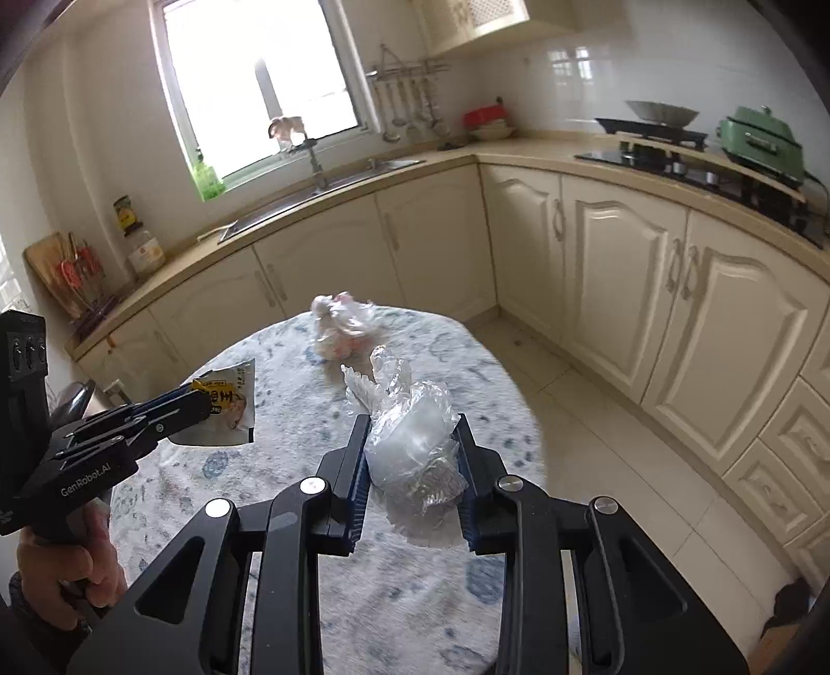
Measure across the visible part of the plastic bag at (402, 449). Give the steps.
Physical size ≈ 2.8 cm
Edge pixels: (367, 460), (451, 434)
Apparent size = √((451 − 367)² + (460 − 434)²) = 88 px
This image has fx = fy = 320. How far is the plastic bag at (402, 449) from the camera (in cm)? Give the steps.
Depth = focal length × physical size / apparent size = 320 × 2.8 / 88 = 10.2 cm
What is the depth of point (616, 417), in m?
0.882
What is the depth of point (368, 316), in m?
0.398
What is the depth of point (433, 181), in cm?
98.8
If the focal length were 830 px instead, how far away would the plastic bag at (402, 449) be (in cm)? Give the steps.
Depth = focal length × physical size / apparent size = 830 × 2.8 / 88 = 26.4 cm
